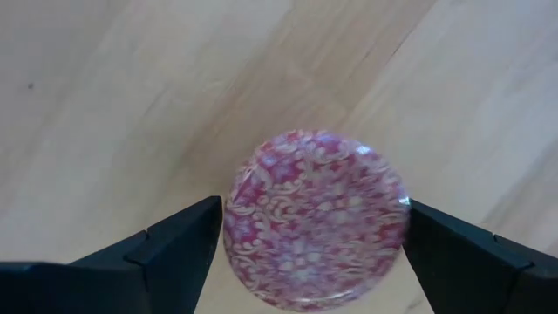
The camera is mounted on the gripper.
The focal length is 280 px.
how far is the small round pink floral tin at 316,219 away from the gripper tips
I'd put it at 2.0 cm.
